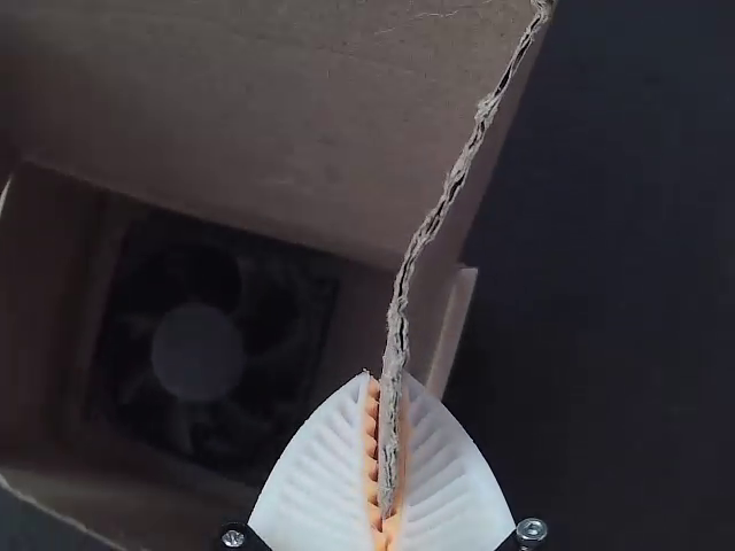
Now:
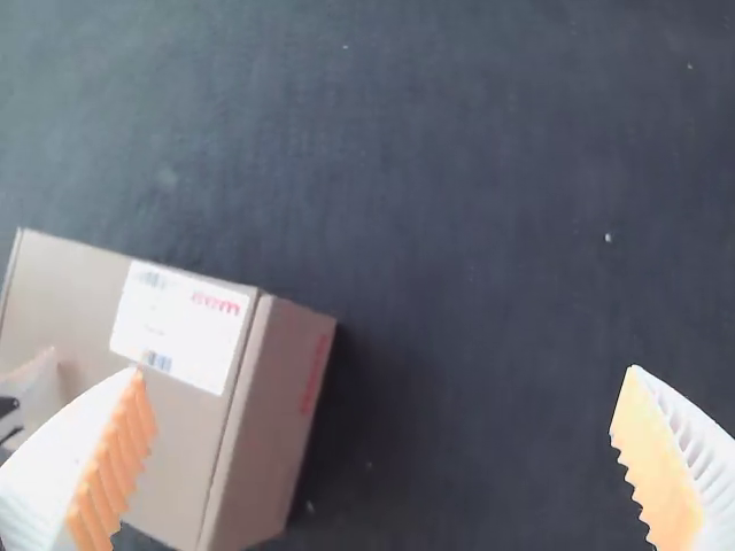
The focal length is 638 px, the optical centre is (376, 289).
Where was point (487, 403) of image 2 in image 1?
[616, 451]
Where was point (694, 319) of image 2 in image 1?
out of view
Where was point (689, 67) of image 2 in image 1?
out of view
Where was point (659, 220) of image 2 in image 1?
out of view
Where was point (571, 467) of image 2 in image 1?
[677, 519]
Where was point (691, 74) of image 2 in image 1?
out of view
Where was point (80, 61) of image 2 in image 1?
out of view
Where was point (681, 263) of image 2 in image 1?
out of view
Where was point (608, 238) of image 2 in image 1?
out of view
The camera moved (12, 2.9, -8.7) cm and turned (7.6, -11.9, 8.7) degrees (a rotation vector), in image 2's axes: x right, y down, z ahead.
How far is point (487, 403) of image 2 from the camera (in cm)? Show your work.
In image 1: (616, 451)
Lens distortion: too large to triangulate
Depth ≈ 31.4 cm
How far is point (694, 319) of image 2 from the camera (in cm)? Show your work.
In image 1: out of view, so can't triangulate
Depth ≈ 29.3 cm
